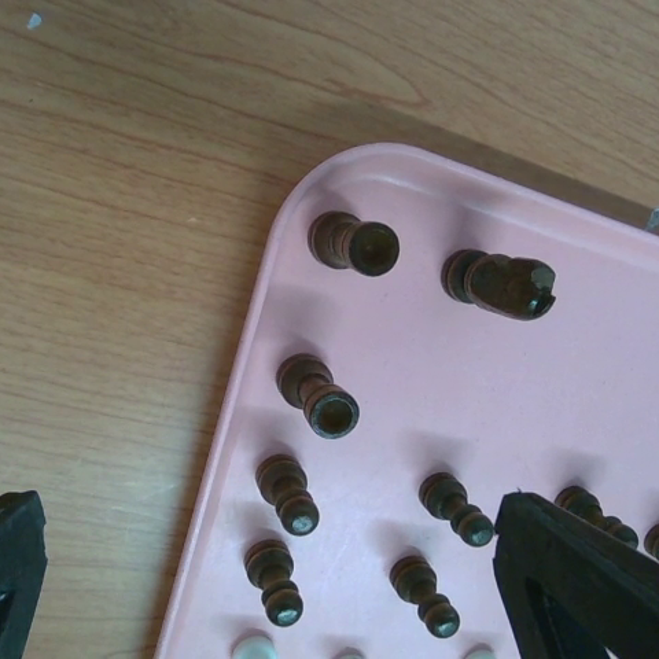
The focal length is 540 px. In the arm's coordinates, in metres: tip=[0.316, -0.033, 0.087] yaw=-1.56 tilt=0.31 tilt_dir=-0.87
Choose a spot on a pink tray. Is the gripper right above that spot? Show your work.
Pink tray: at (588, 394)
Where the gripper would land: (218, 403)
Error right in the image ≈ 0.139 m
Error up in the image ≈ -0.013 m
Image right, in the arm's axes = (cos(yaw), sin(yaw)) = (cos(-1.56), sin(-1.56)) = (0.011, -1.000)
Image up, in the arm's axes = (-sin(yaw), cos(yaw)) = (1.000, 0.011)
Move = error right × image right + error up × image up = 0.139 × (0.011, -1.000) + (-0.013) × (1.000, 0.011) = (-0.011, -0.139) m
Goal = tip + move = (0.316, -0.033) + (-0.011, -0.139) = (0.305, -0.172) m
Distance to move = √((-0.011)² + (-0.139)²) = 0.139 m
Lined up (within 0.02 m)? 0.139 ≥ 0.02, so no
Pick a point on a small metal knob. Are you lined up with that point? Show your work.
Small metal knob: at (508, 287)
Where the gripper would land: (218, 403)
Error right in the image ≈ 0.076 m
Error up in the image ≈ 0.033 m
Image right, in the arm's axes = (cos(yaw), sin(yaw)) = (cos(-1.56), sin(-1.56)) = (0.011, -1.000)
Image up, in the arm's axes = (-sin(yaw), cos(yaw)) = (1.000, 0.011)
Move = error right × image right + error up × image up = 0.076 × (0.011, -1.000) + 0.033 × (1.000, 0.011) = (0.034, -0.076) m
Goal = tip + move = (0.316, -0.033) + (0.034, -0.076) = (0.350, -0.109) m
Distance to move = √(0.034² + (-0.076)²) = 0.083 m
Lined up (within 0.02 m)? 0.083 ≥ 0.02, so no
